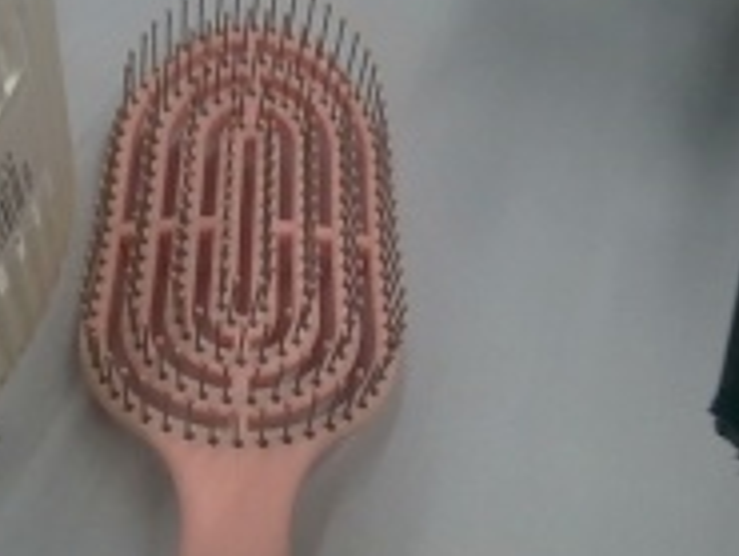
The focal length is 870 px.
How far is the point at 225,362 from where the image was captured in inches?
7.11

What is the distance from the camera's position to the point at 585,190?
24.6cm

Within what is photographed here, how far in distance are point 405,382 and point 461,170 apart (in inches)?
2.65

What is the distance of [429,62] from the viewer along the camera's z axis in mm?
264

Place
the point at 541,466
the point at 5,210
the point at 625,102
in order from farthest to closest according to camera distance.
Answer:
1. the point at 625,102
2. the point at 541,466
3. the point at 5,210

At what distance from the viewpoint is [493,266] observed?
0.23 meters

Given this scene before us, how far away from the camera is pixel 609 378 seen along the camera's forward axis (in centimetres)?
21.6

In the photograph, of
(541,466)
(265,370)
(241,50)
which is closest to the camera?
(265,370)

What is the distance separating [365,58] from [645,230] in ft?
0.31

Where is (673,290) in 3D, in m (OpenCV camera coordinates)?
(0.077, 0.003, 0.232)

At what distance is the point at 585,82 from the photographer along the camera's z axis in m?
0.27

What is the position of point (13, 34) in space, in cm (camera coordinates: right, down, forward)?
(-5.8, -4.0, 13.3)

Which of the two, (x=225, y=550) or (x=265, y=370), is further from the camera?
(x=265, y=370)

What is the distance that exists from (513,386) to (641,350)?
0.04m

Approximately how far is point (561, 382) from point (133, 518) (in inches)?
4.06

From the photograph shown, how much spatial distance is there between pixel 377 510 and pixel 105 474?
59 mm

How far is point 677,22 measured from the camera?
28.8cm

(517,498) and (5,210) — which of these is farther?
(517,498)

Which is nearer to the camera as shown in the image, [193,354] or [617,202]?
[193,354]

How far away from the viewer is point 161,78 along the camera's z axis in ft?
0.73

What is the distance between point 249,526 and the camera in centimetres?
16.1

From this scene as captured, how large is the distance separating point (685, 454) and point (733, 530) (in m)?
0.02

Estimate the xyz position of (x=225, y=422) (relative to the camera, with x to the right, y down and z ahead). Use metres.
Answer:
(-0.029, 0.029, 0.173)
